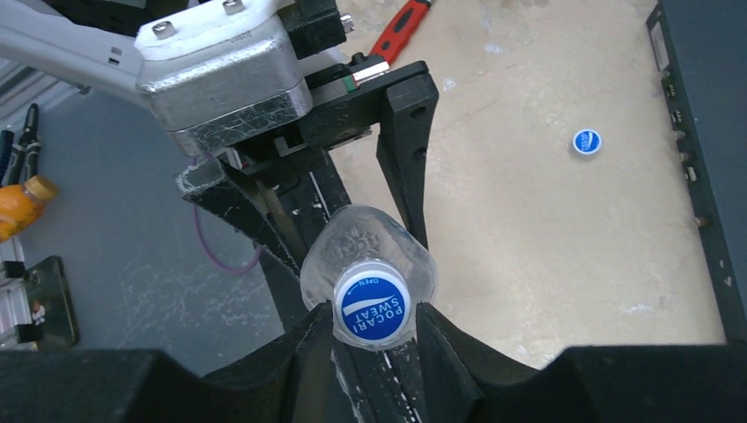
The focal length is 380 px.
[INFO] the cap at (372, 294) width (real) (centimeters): 3
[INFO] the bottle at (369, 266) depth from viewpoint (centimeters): 15
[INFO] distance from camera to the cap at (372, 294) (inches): 6
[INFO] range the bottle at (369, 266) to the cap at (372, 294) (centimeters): 1
